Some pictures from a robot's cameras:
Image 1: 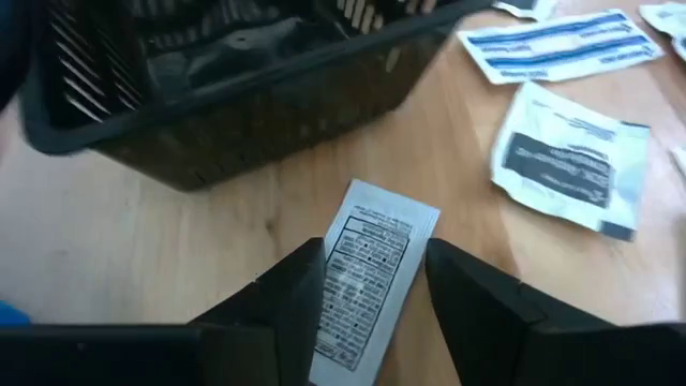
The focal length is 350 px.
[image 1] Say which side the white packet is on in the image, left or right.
Right
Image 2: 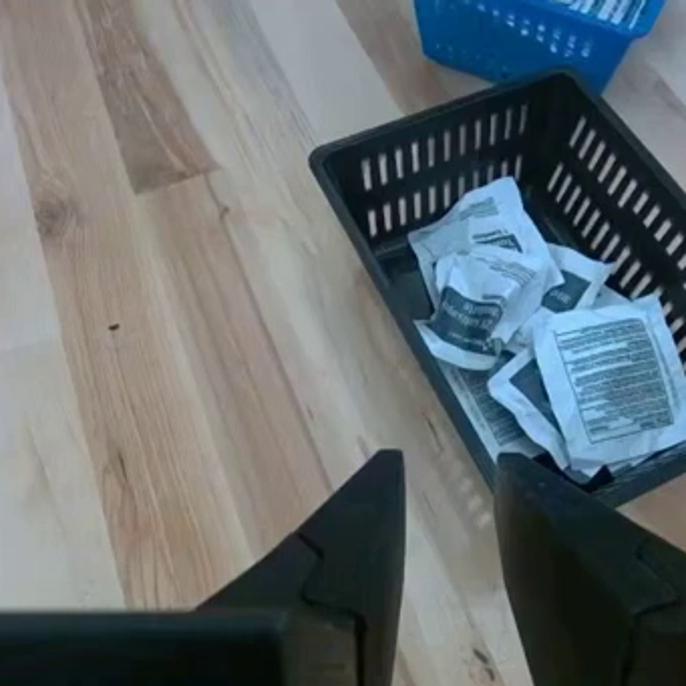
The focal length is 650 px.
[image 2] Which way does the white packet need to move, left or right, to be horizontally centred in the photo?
Left
